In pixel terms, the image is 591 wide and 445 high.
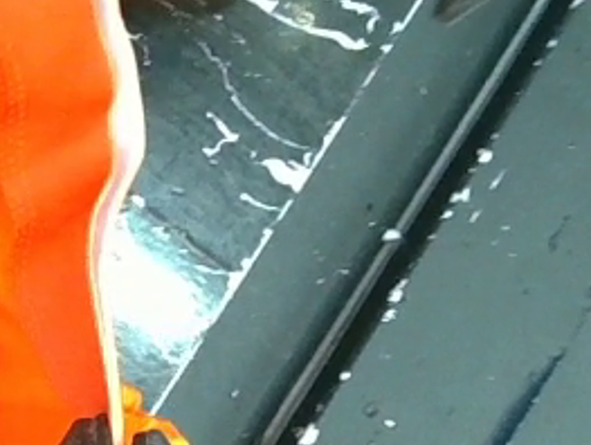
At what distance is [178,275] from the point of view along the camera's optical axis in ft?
0.784

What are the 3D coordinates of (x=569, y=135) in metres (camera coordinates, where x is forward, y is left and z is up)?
(0.294, -0.083, 0.025)

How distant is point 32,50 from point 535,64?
7.14 inches

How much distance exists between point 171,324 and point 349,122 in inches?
3.18

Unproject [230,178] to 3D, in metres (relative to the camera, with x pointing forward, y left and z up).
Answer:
(0.246, 0.018, 0.012)

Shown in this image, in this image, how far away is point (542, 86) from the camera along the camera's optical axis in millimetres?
291

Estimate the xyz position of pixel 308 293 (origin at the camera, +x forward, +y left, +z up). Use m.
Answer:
(0.260, -0.003, -0.021)

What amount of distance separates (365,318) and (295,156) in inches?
2.09

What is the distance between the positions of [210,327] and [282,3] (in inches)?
3.59

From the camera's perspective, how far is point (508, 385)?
0.285 meters

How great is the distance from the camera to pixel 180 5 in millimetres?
239

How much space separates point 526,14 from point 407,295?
0.325 ft

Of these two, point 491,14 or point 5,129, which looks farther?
point 491,14

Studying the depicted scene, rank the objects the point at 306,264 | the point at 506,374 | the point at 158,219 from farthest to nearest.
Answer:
the point at 506,374 > the point at 306,264 > the point at 158,219

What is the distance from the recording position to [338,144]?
0.267m

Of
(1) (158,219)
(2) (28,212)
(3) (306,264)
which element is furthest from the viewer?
(3) (306,264)

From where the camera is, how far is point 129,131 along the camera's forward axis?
148 millimetres

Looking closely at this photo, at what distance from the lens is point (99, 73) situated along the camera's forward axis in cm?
15.1

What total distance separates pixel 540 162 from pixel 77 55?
0.581ft

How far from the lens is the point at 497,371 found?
28.3 cm

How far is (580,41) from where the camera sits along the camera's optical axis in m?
0.296

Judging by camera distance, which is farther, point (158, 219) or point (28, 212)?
point (158, 219)
